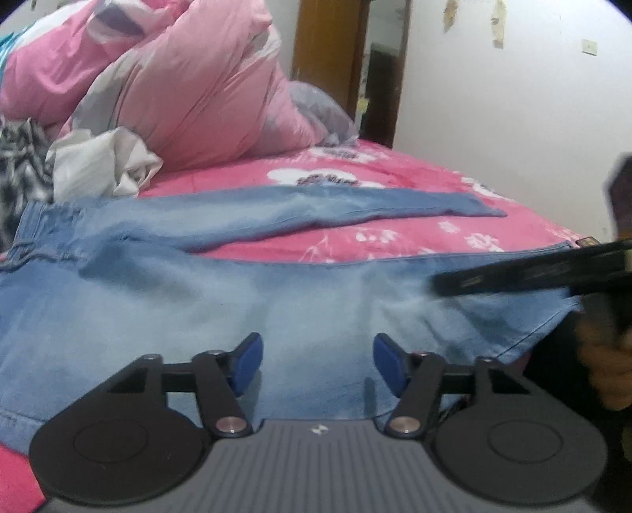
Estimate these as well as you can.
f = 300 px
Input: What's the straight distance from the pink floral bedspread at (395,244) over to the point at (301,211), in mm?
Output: 132
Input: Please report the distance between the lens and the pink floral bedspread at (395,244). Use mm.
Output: 339
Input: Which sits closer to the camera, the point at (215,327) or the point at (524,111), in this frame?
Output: point at (215,327)
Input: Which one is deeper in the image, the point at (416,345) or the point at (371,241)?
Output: point at (371,241)
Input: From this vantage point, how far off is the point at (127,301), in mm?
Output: 197
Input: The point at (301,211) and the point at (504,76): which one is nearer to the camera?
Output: point at (301,211)
